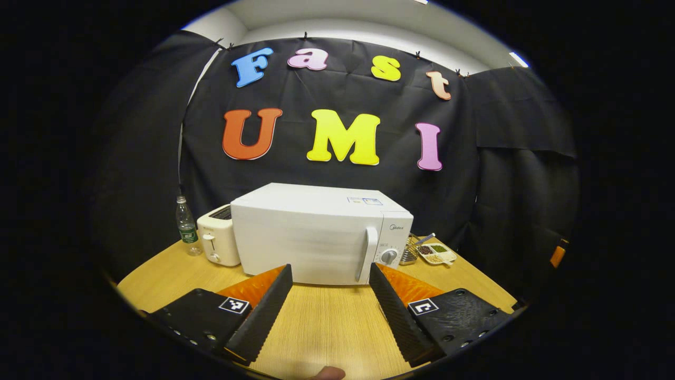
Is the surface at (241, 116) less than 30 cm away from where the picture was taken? No
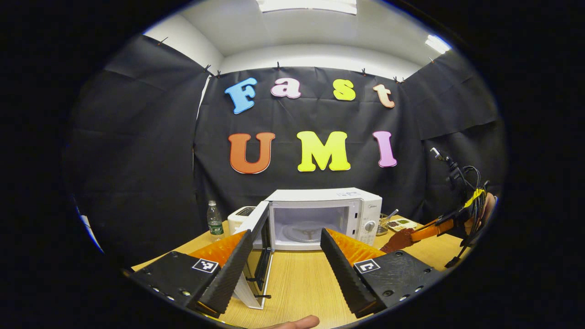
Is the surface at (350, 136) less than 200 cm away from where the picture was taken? Yes
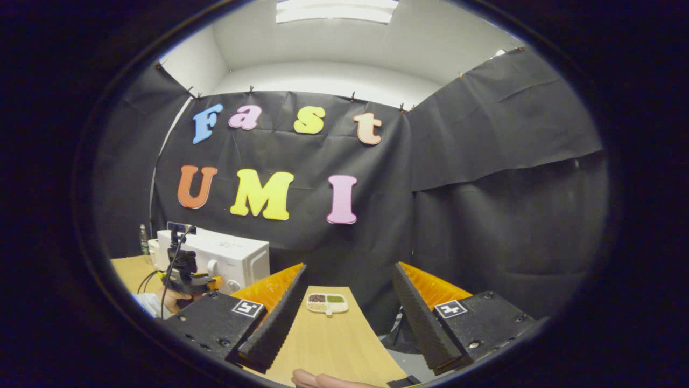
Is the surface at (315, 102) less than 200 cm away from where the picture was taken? Yes
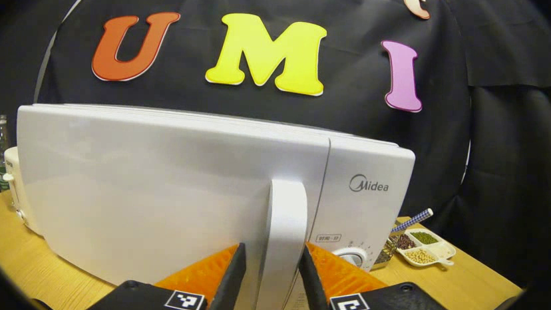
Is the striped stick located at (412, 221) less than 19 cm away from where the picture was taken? No
